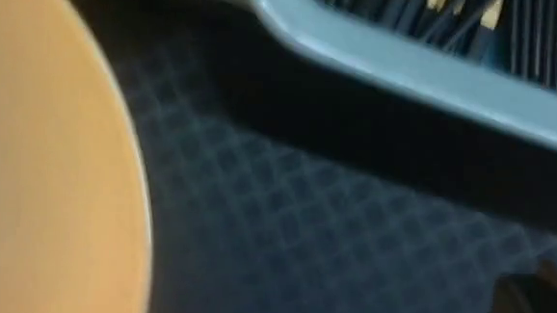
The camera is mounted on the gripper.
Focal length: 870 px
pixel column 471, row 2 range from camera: 33.9 centimetres.
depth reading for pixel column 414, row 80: 25.0 centimetres.
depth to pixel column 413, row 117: 33.9 centimetres.
